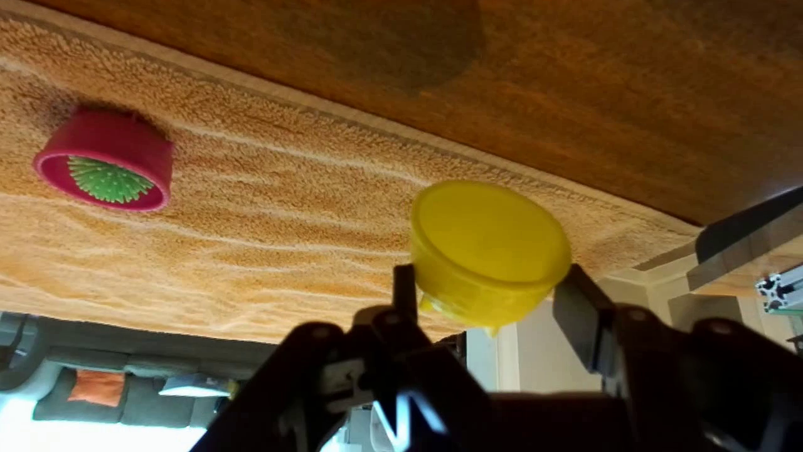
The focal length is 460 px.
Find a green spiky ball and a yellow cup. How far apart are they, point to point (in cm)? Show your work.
Green spiky ball: at (110, 181), depth ≈ 23.9 cm
Yellow cup: at (492, 236), depth ≈ 15.8 cm
Offset in the image plane ≈ 18.5 cm
Depth offset = 23.9 - 15.8 = 8.1 cm
Total distance = √(offset in the image plane² + depth offset²) = √(18.5² + 8.1²) = 20.2 cm
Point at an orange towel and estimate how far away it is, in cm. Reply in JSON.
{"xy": [281, 208], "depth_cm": 31.9}
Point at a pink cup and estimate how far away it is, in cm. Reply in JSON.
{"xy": [119, 135], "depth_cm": 23.0}
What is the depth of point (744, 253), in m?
0.47
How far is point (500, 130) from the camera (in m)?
0.24
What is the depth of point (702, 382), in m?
0.12
